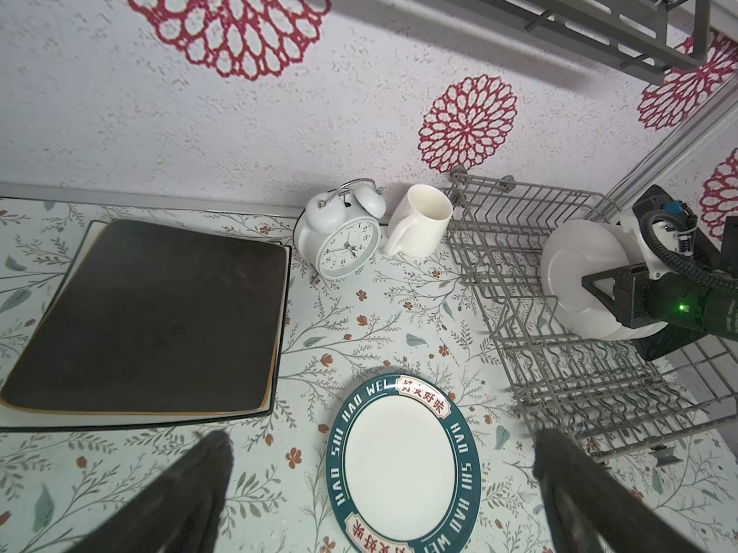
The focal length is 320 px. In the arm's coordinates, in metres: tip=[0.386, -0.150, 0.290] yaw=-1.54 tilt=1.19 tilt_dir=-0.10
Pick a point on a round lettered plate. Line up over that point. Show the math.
Round lettered plate: pixel (403, 468)
Where the gripper would land: (301, 517)
Offset right in the picture ≈ 0.102 m
Offset up in the picture ≈ 0.042 m
Picture right, in the arm's axes = (cos(yaw), sin(yaw)) = (cos(-1.54), sin(-1.54)) = (0.031, -1.000)
Picture up, in the arm's axes = (-sin(yaw), cos(yaw)) = (1.000, 0.031)
Move = offset right * picture right + offset up * picture up = 0.102 * (0.031, -1.000) + 0.042 * (1.000, 0.031) = (0.045, -0.101) m
Goal = tip + move = (0.386, -0.150) + (0.045, -0.101) = (0.431, -0.251) m
Distance to move = sqrt(0.045^2 + (-0.101)^2) = 0.111 m
Lined up to begin with (within 0.02 m)? 0.111 >= 0.02, so no
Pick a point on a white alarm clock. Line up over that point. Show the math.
White alarm clock: pixel (337, 228)
Where the gripper would land: (301, 517)
Offset right in the picture ≈ -0.015 m, ignoring height (the point only appears right of the landing spot because of the viewpoint)
Offset up in the picture ≈ 0.241 m
Picture right, in the arm's axes = (cos(yaw), sin(yaw)) = (cos(-1.54), sin(-1.54)) = (0.031, -1.000)
Picture up, in the arm's axes = (-sin(yaw), cos(yaw)) = (1.000, 0.031)
Move = offset right * picture right + offset up * picture up = -0.015 * (0.031, -1.000) + 0.241 * (1.000, 0.031) = (0.241, 0.022) m
Goal = tip + move = (0.386, -0.150) + (0.241, 0.022) = (0.627, -0.128) m
Distance to move = sqrt(0.241^2 + 0.022^2) = 0.242 m
Lined up to begin with (within 0.02 m)? 0.242 >= 0.02, so no
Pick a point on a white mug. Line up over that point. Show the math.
White mug: pixel (419, 221)
Where the gripper would land: (301, 517)
Offset right in the picture ≈ 0.105 m
Offset up in the picture ≈ 0.329 m
Picture right, in the arm's axes = (cos(yaw), sin(yaw)) = (cos(-1.54), sin(-1.54)) = (0.031, -1.000)
Picture up, in the arm's axes = (-sin(yaw), cos(yaw)) = (1.000, 0.031)
Move = offset right * picture right + offset up * picture up = 0.105 * (0.031, -1.000) + 0.329 * (1.000, 0.031) = (0.332, -0.095) m
Goal = tip + move = (0.386, -0.150) + (0.332, -0.095) = (0.718, -0.245) m
Distance to move = sqrt(0.332^2 + (-0.095)^2) = 0.345 m
Lined up to begin with (within 0.02 m)? 0.345 >= 0.02, so no
